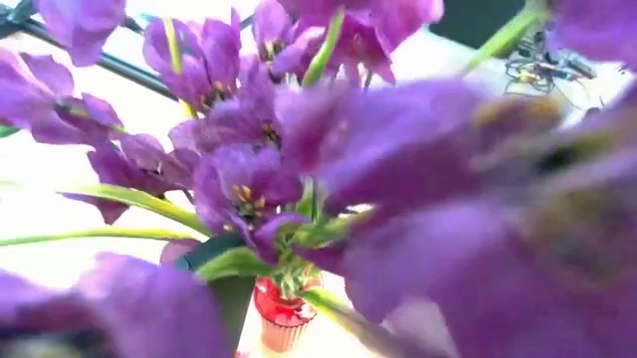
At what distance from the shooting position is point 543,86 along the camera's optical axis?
6.912 feet

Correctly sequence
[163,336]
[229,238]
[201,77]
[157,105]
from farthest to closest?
1. [157,105]
2. [201,77]
3. [229,238]
4. [163,336]

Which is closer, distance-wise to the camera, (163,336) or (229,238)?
(163,336)

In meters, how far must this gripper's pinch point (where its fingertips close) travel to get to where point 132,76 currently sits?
0.51

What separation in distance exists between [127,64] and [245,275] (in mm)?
533

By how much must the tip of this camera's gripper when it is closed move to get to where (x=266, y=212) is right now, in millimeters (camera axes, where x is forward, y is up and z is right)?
(-17, 8, -25)

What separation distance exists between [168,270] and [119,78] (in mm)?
537

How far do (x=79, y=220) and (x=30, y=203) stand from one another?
6.3 centimetres

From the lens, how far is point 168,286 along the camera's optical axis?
60 millimetres

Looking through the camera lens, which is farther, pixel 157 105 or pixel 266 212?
pixel 157 105

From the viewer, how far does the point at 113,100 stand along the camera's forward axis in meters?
0.47

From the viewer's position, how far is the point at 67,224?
0.35m

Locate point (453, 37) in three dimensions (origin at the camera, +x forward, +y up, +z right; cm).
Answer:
(227.8, 97.9, 96.7)

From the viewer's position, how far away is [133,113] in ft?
1.50

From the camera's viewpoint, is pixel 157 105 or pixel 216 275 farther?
pixel 157 105

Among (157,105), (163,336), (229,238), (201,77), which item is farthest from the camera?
(157,105)

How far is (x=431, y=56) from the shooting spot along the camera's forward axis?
2.14 metres

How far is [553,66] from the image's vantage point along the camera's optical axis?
2248mm

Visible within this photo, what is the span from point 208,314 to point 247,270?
0.02 metres

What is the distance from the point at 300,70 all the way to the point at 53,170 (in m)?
0.42

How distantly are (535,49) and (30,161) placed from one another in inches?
115.46

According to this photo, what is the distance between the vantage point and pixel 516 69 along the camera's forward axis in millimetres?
2189

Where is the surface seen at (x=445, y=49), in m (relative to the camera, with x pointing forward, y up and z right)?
(2.212, 0.867, 0.883)

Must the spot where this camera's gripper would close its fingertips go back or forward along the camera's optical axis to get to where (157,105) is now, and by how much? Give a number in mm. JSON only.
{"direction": "forward", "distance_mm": 361}

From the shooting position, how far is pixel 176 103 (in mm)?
478

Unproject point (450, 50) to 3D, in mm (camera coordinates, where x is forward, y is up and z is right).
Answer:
(2209, 860, 916)
